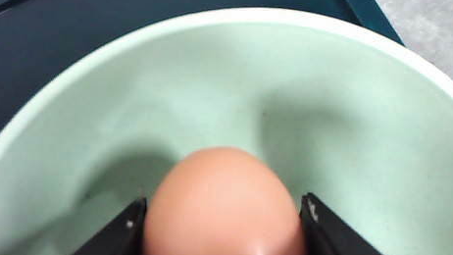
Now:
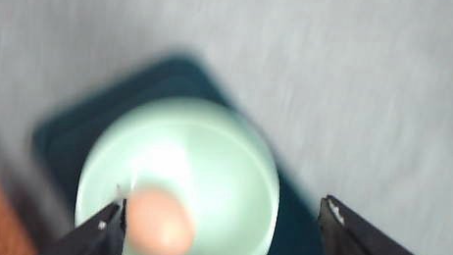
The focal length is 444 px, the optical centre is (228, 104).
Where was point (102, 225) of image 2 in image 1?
on the gripper
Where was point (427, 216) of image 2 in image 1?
out of view
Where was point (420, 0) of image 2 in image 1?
out of view
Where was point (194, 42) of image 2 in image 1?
out of view
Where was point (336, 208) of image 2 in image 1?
on the gripper
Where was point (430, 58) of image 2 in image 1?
out of view
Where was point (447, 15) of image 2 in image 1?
out of view
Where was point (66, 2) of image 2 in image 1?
out of view
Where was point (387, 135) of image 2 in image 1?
out of view
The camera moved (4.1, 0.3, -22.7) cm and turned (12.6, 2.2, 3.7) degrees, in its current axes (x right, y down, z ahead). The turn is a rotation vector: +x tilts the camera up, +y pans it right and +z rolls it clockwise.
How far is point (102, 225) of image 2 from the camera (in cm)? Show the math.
In image 1: it moves with the camera, so can't triangulate
Depth by eye ≈ 10.8 cm
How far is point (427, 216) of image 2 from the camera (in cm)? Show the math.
In image 1: out of view, so can't triangulate
Depth by eye ≈ 38.0 cm
